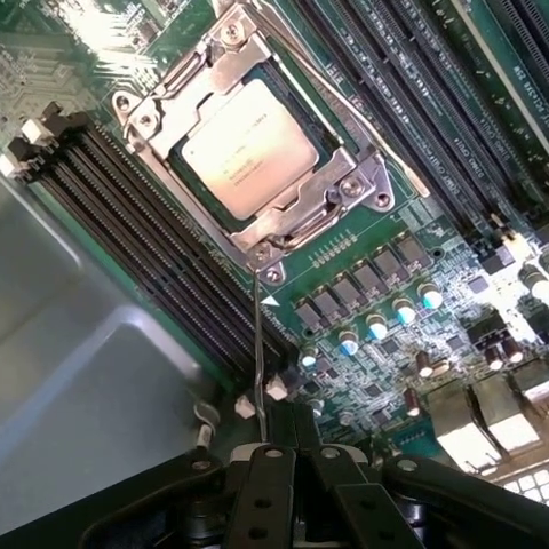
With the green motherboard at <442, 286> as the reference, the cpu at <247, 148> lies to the left in the picture.
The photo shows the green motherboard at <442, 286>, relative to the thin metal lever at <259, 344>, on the right.
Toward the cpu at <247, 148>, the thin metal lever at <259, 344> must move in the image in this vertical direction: up.
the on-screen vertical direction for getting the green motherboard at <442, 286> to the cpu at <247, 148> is up
